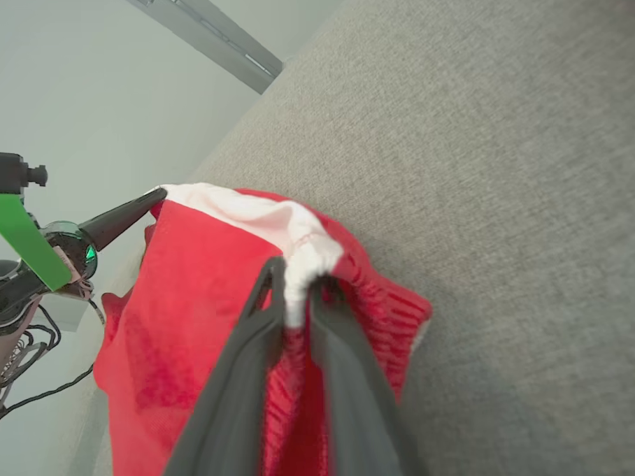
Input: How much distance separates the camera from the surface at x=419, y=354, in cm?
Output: The camera is 11.6 cm from the surface at x=419, y=354.
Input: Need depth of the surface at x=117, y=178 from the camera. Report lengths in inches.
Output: 29.8 in, roughly.
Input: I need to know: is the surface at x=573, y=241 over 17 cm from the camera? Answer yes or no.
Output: no
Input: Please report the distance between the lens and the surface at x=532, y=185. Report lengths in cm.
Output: Estimated at 11.2 cm.
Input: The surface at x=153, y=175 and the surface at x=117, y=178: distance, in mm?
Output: About 85 mm, straight-line.
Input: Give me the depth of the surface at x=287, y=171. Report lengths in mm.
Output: Depth: 211 mm.
